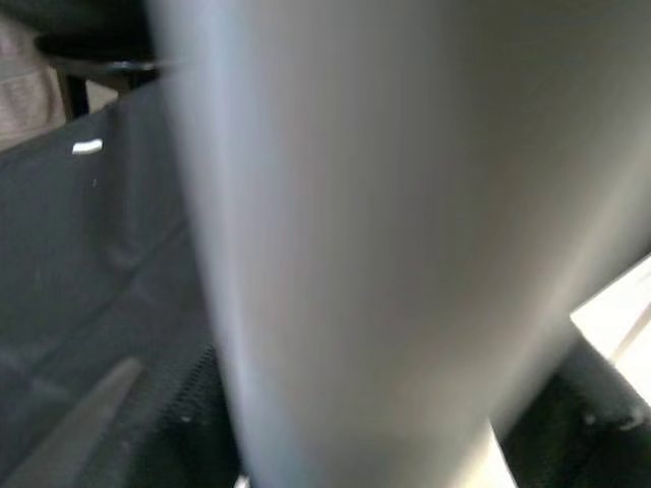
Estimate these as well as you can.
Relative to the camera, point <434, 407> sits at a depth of 6.3 cm.
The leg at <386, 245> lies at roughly 5.0 cm from the camera.
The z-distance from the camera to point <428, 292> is 5.4 cm.
